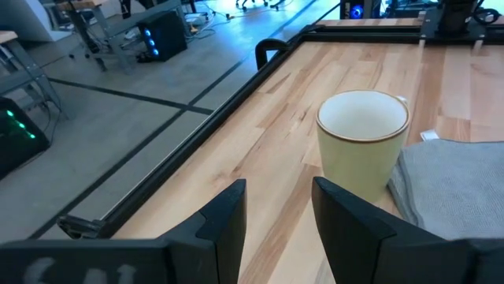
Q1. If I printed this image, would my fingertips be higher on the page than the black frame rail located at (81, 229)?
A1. yes

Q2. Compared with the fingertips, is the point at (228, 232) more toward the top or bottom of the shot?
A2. bottom

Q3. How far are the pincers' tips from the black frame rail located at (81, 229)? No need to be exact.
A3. 35 cm

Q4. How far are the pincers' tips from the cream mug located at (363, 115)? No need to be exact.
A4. 21 cm

